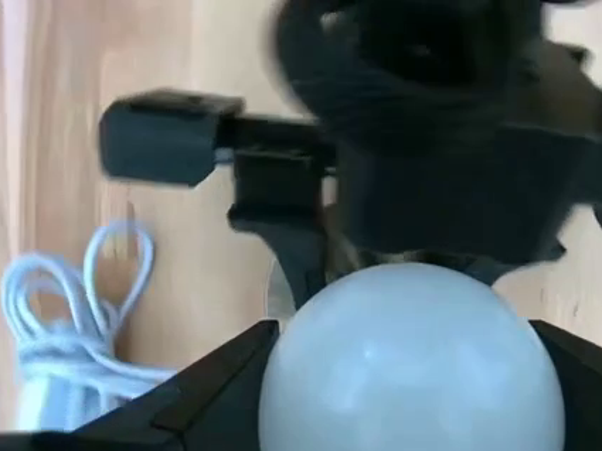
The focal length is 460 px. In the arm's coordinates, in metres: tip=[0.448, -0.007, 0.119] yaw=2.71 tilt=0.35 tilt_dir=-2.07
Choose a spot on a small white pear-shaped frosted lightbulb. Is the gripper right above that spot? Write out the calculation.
Small white pear-shaped frosted lightbulb: pixel (412, 397)
Going straight down, the gripper lands at: (406, 335)
Error right in the picture ≈ -0.003 m
Error up in the picture ≈ -0.003 m
Picture right, in the arm's axes = (cos(yaw), sin(yaw)) = (cos(2.71), sin(2.71)) = (-0.908, 0.418)
Picture up, in the arm's axes = (-sin(yaw), cos(yaw)) = (-0.418, -0.908)
Move = error right * picture right + error up * picture up = -0.003 * (-0.908, 0.418) + (-0.003) * (-0.418, -0.908) = (0.004, 0.001) m
New position = tip + move = (0.448, -0.007) + (0.004, 0.001) = (0.452, -0.006) m
Length of the move = sqrt(0.004^2 + 0.001^2) = 0.004 m
Lined up (within 0.02 m)? 0.004 < 0.02, so yes
